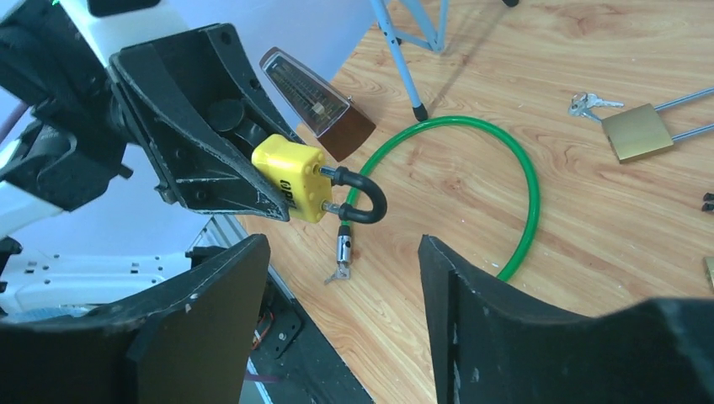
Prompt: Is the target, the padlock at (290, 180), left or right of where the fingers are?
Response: left

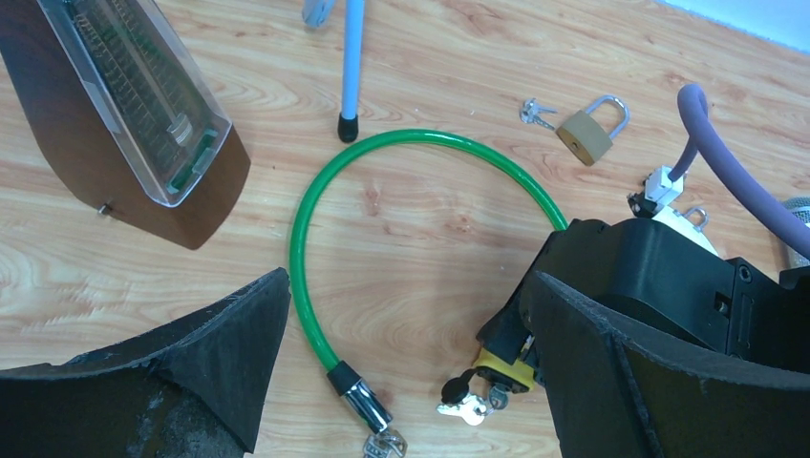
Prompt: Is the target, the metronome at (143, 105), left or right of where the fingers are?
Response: left

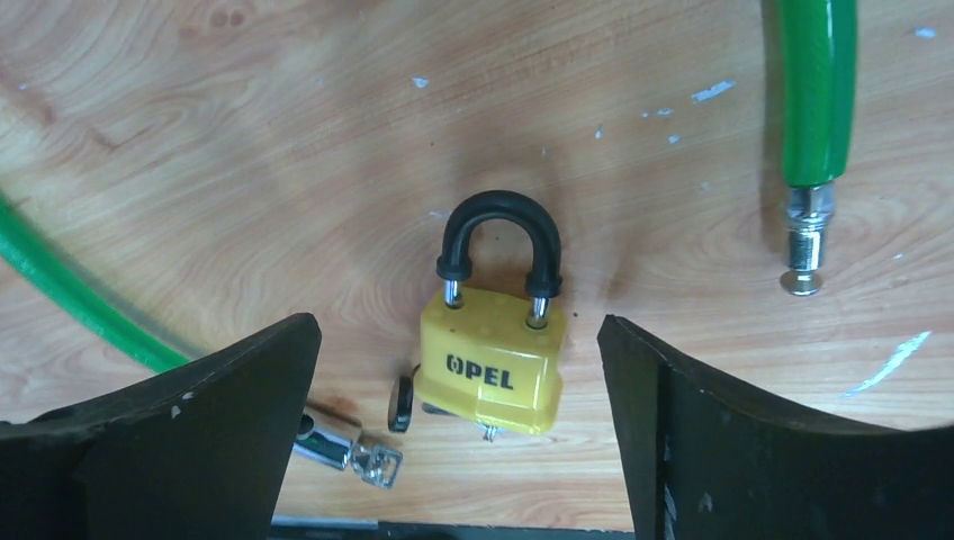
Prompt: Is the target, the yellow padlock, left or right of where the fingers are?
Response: right

